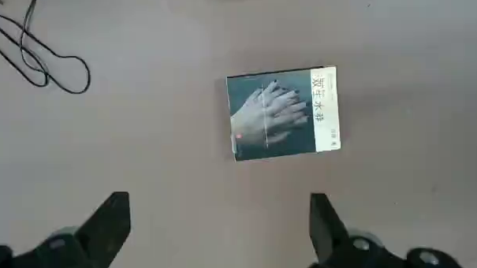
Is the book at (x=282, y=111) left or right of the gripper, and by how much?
87 mm to the right
